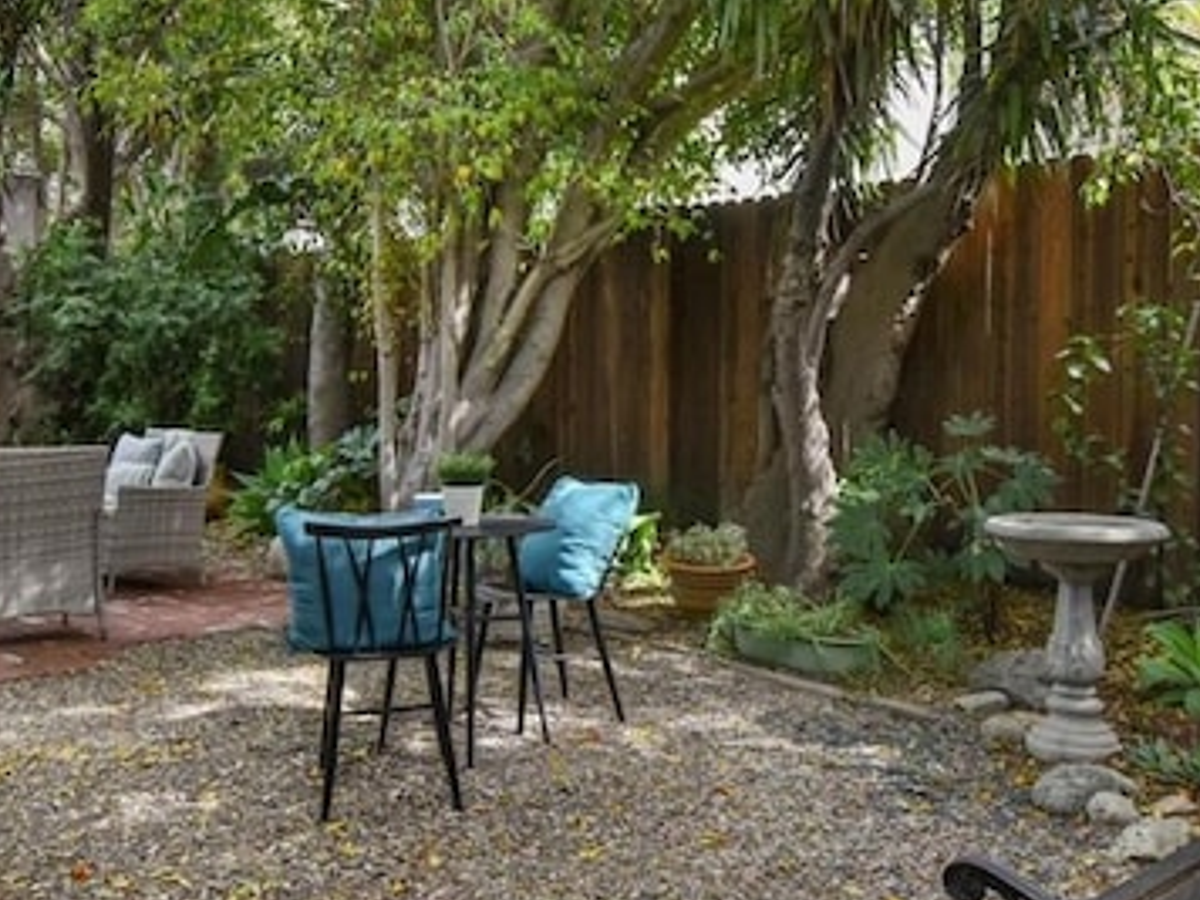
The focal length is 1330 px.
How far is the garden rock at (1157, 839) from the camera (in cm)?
342.6
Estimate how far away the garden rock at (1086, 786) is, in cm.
378.5
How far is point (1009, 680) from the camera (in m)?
4.852
